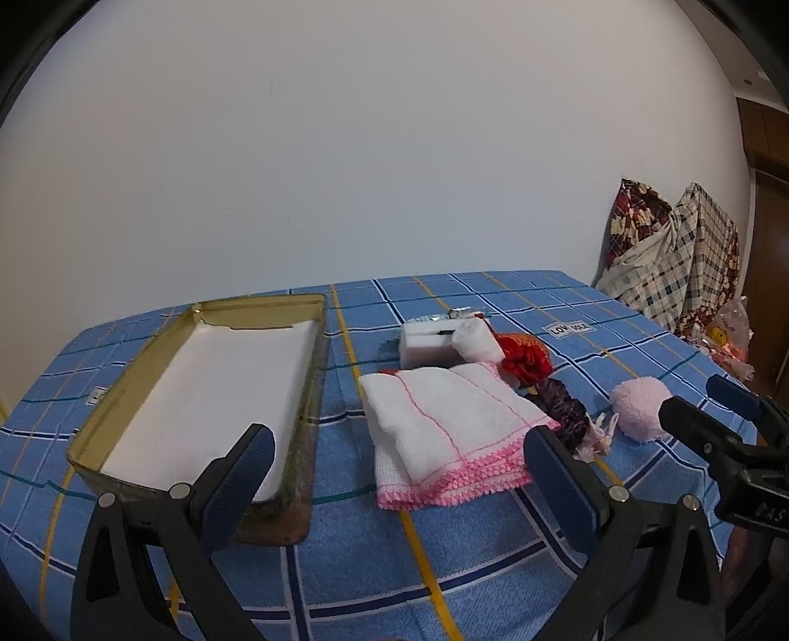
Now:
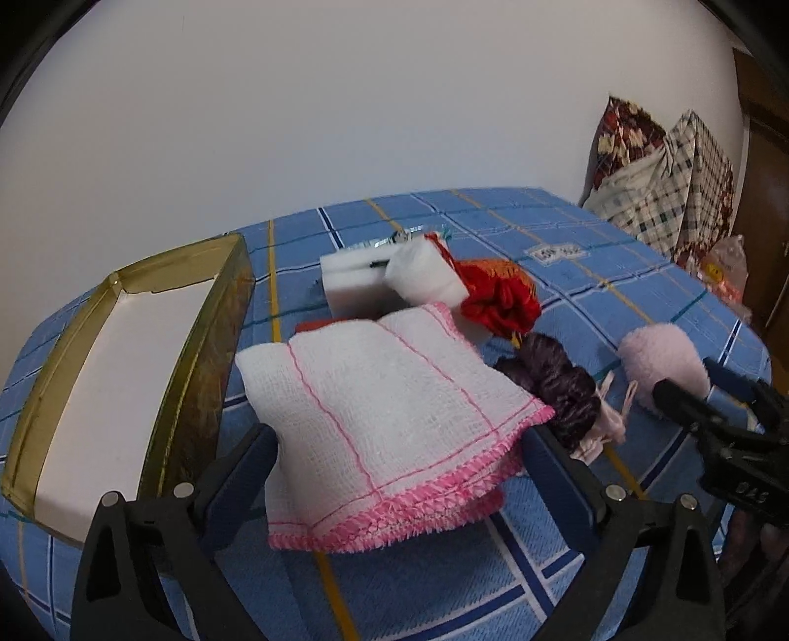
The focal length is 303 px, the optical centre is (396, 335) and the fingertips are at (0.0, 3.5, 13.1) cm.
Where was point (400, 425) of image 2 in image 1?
[475, 423]
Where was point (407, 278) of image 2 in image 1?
[469, 344]
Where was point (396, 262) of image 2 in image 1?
[461, 332]
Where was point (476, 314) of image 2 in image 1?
[510, 368]
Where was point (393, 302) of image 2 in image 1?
[452, 359]
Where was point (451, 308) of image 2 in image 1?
[496, 364]
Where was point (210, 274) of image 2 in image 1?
[288, 323]
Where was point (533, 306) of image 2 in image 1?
[547, 366]
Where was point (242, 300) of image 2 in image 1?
[324, 348]
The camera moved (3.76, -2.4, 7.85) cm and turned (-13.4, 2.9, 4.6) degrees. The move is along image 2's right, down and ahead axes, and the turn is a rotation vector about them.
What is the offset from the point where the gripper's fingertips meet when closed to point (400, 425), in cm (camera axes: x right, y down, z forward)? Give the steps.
In image 1: (475, 423)
Lens distortion: small
Without the rotation = (475, 423) rotated by (13.4, -2.9, -4.6) degrees = (460, 344)
Disparity in y = 344 - 425 = -81 px
Pixels from centre = 344 - 335 = 9 px
Depth = (focal length · move down - pixels from centre · move ahead) / disparity = (303 · (-2.4) - 9 · 7.85) / (-81) = (-727.2 - 70.65) / (-81) = -797.85 / (-81) = 9.8 cm
Right of the camera = (x - centre x) · depth / focal length = (400 - 396) · 9.8 / 303 = 0.1 cm
Down from the camera = (y - centre y) · depth / focal length = (425 - 335) · 9.8 / 303 = 2.9 cm
From the fingertips = (right, down, depth) - fingertips = (0.1, 2.9, 9.8) - (0.0, 3.5, 13.1) = (0.1, -0.6, -3.3) cm
Is that point where the fingertips would close? maybe
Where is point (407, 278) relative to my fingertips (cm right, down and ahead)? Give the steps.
In image 1: (469, 344)
Lens distortion: small
Without the rotation = (469, 344) rotated by (13.4, -2.9, -4.6) degrees = (452, 267)
Disparity in x = 452 - 407 = 45 px
Pixels from centre = 452 - 396 = 56 px
Depth = (focal length · move right - pixels from centre · move ahead) / disparity = (303 · 3.76 - 56 · 7.85) / 45 = (1139.28 - 439.6) / 45 = 699.68 / 45 = 15.5 cm
Right of the camera = (x - centre x) · depth / focal length = (407 - 396) · 15.5 / 303 = 0.6 cm
Down from the camera = (y - centre y) · depth / focal length = (278 - 335) · 15.5 / 303 = -2.9 cm
From the fingertips = (right, down, depth) - fingertips = (0.6, -2.9, 15.5) - (0.0, 3.5, 13.1) = (0.6, -6.4, 2.4) cm
Is that point where the fingertips would close? no
